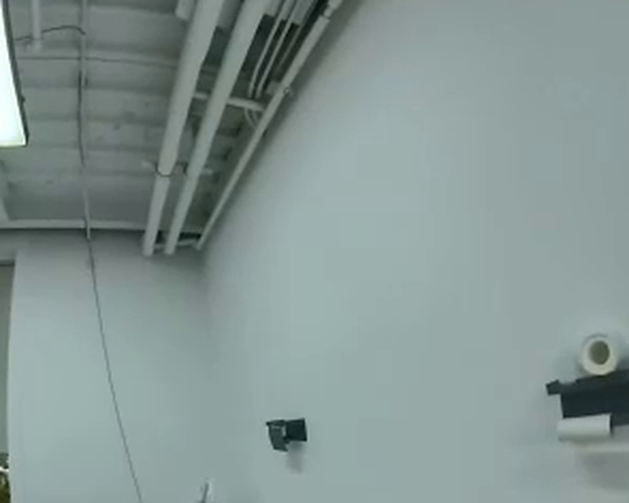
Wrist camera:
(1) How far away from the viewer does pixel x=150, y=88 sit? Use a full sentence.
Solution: From where the picture was taken, pixel x=150, y=88 is about 1.69 m away.
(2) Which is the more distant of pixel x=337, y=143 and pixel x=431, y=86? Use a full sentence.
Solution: Of the pair pixel x=337, y=143 and pixel x=431, y=86, the one farther out is pixel x=337, y=143.
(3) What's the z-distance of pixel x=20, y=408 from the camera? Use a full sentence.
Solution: The camera's distance to pixel x=20, y=408 comes out to 1.33 m.
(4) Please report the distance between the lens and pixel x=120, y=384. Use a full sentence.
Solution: Pixel x=120, y=384 sits 1.82 m from the camera.
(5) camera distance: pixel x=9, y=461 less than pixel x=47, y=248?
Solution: yes
